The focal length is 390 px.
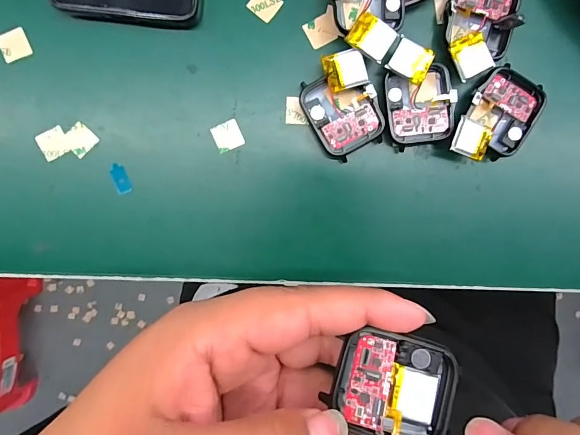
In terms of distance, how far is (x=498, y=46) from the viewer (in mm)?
208

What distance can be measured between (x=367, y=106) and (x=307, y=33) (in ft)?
0.177

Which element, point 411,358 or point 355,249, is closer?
point 411,358

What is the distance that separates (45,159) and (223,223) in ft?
0.341

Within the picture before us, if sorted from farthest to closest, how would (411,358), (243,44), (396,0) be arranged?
(243,44)
(396,0)
(411,358)

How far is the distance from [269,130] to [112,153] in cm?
8.9

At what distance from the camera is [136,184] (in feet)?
0.740

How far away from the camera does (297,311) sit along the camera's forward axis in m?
0.137

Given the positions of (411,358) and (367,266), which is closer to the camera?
(411,358)

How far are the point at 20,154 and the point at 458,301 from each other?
0.458 meters

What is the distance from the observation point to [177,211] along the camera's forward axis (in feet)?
0.748

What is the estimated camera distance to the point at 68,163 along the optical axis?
0.225m

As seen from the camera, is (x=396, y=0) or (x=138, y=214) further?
(x=138, y=214)

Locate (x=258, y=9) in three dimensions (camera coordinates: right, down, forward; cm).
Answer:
(-1.7, -11.6, 21.1)

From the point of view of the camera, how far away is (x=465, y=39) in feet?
0.647

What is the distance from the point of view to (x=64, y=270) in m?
0.227

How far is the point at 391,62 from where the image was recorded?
7.81 inches

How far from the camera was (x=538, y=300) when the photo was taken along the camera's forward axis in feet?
1.567

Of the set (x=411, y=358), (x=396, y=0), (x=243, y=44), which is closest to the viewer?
(x=411, y=358)

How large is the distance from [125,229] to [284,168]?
0.317 feet

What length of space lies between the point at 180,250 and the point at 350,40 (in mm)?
148

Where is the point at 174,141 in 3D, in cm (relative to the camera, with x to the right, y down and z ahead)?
(-6.5, -4.3, 22.1)

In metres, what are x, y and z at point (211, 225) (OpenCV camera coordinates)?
(-0.045, 0.004, 0.228)
